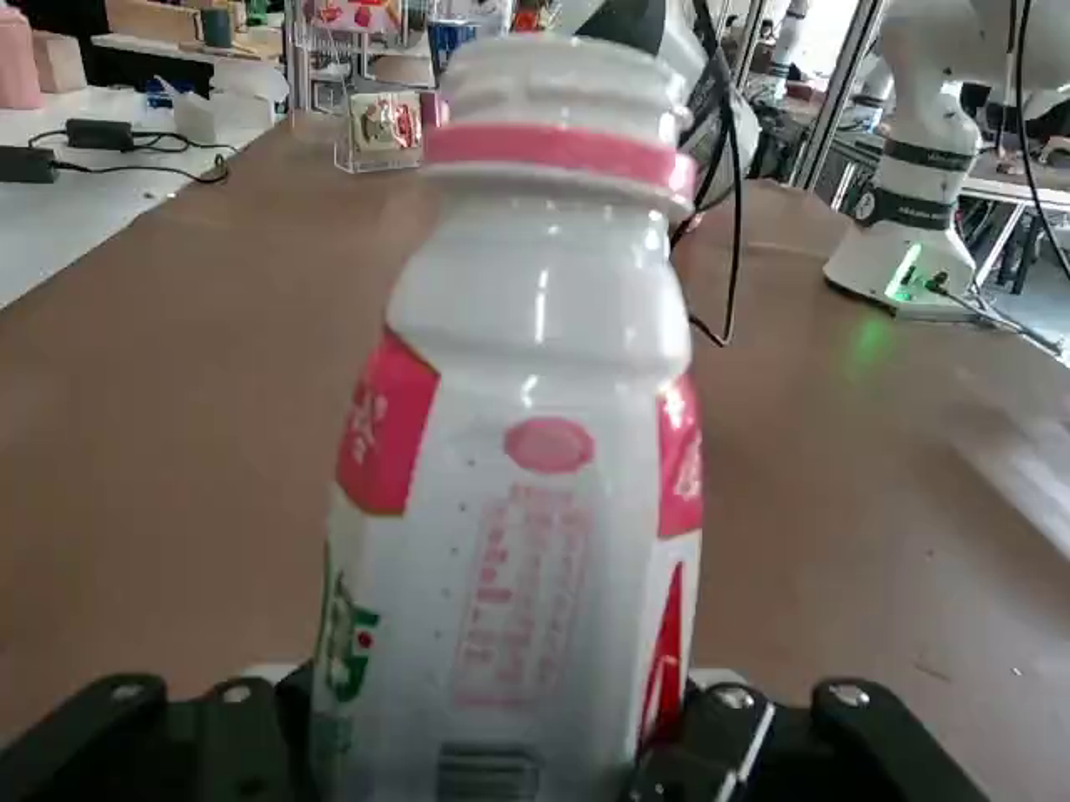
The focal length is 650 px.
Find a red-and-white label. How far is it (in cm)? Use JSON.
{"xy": [398, 383], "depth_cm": 8.8}
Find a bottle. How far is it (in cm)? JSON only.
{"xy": [510, 577], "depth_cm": 8.7}
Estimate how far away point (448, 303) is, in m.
0.088
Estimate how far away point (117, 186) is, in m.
0.857
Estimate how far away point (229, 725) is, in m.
0.094
